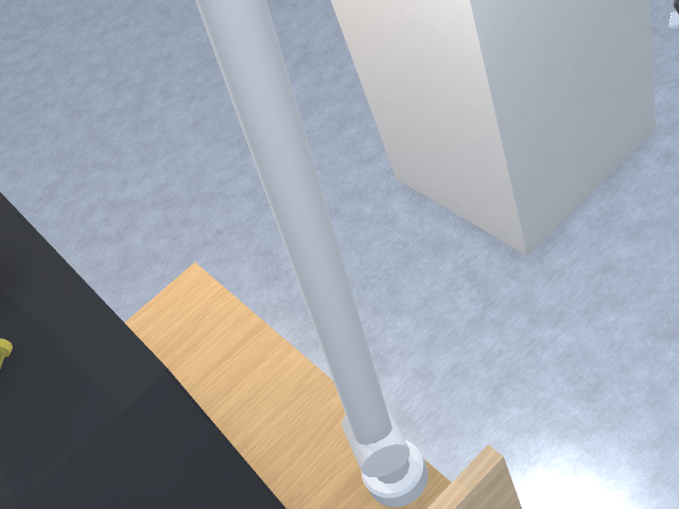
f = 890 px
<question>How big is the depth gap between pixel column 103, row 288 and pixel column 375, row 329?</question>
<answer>0.41 m</answer>
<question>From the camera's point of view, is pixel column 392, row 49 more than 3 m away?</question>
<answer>No</answer>
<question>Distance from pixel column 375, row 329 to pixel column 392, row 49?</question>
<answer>0.74 m</answer>
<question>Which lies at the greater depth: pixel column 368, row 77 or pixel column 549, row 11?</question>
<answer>Pixel column 368, row 77</answer>
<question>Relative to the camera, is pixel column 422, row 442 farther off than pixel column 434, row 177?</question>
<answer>No</answer>
